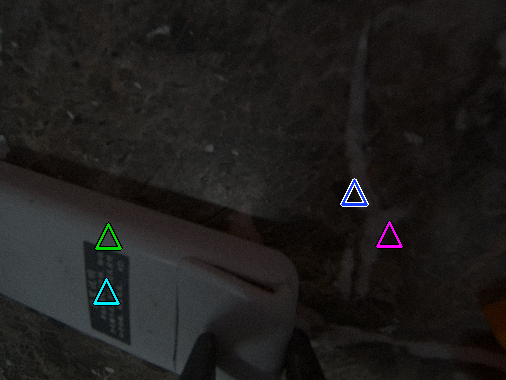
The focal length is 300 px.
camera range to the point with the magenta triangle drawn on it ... 8.6 centimetres.
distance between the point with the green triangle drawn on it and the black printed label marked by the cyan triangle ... 2.0 centimetres.
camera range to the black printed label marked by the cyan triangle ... 10.1 centimetres.
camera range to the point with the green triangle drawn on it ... 9.2 centimetres.
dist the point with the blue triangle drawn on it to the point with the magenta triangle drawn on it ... 1.5 centimetres.
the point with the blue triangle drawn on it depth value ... 8.5 centimetres.
